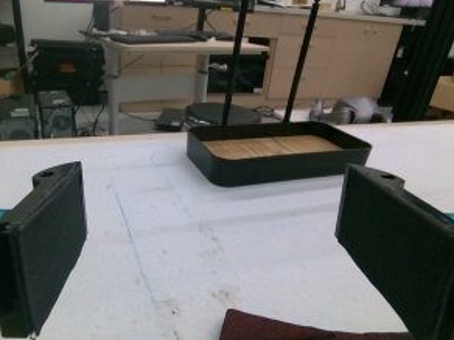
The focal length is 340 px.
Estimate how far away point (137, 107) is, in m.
2.713
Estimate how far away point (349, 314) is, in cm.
20.0
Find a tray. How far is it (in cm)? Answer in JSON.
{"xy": [261, 160], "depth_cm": 33.2}
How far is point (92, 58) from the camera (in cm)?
264.1
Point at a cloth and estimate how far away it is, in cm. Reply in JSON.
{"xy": [255, 333], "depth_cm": 16.7}
